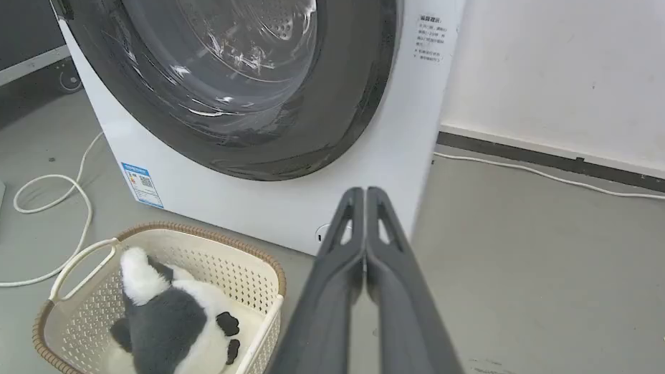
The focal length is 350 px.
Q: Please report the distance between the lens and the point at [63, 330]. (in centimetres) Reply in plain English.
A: Around 50.0 cm.
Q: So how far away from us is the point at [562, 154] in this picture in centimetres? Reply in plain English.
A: Close to 91.9 cm.
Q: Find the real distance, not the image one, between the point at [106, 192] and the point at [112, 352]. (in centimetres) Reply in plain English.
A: I get 43.9 cm.
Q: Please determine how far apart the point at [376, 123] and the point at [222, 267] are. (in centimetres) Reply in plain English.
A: About 35.6 cm, straight-line.
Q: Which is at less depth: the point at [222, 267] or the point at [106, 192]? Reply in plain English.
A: Pretty sure it's the point at [222, 267].
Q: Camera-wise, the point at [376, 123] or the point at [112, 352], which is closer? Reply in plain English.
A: The point at [376, 123] sits closer.
